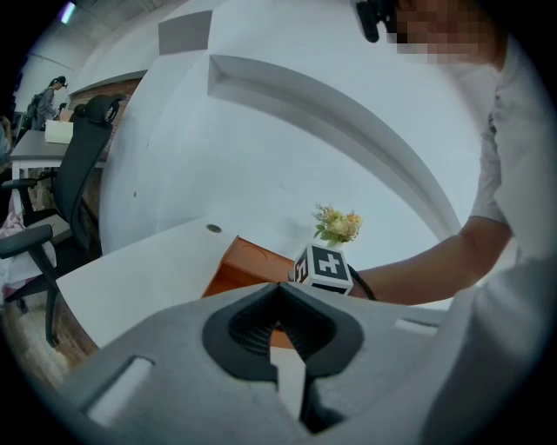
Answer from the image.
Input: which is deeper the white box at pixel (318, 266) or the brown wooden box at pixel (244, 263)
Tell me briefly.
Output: the brown wooden box
